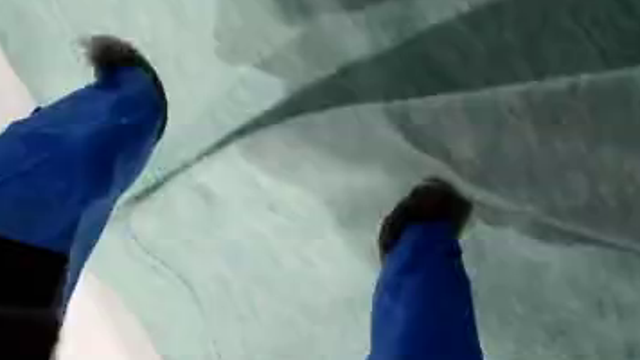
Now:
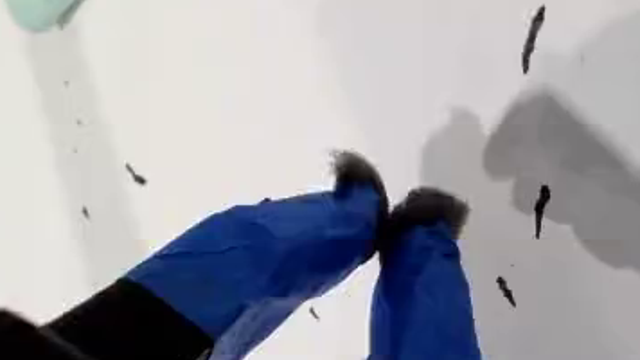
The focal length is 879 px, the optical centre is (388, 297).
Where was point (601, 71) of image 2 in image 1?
out of view
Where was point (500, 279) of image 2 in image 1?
out of view
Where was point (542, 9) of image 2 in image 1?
out of view
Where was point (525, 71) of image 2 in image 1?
out of view
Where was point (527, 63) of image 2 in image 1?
out of view
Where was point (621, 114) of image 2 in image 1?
out of view
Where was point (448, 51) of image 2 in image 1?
out of view
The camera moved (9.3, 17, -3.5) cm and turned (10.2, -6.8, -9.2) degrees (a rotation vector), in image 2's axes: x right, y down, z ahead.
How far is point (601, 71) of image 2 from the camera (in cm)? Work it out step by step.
In image 1: out of view, so can't triangulate
Depth ≈ 14.6 cm
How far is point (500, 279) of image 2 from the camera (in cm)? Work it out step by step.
In image 1: out of view, so can't triangulate
Depth ≈ 17.0 cm
